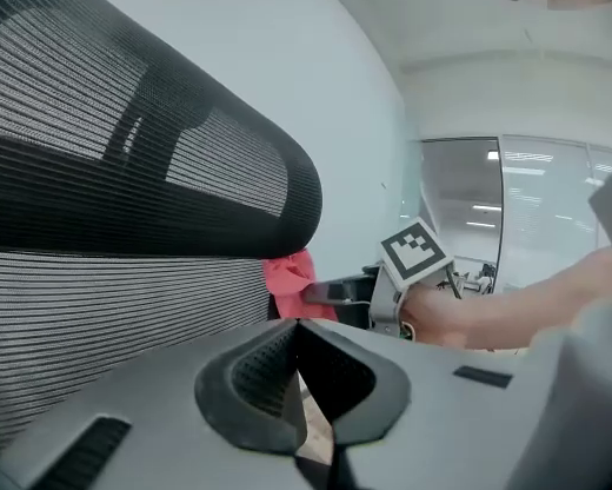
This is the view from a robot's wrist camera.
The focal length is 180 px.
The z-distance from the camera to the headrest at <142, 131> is 7.9 cm.
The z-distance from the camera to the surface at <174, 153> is 10.4 cm.
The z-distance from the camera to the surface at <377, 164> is 102.9 cm.
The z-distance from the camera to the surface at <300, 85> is 51.9 cm.
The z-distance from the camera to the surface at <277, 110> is 47.7 cm.
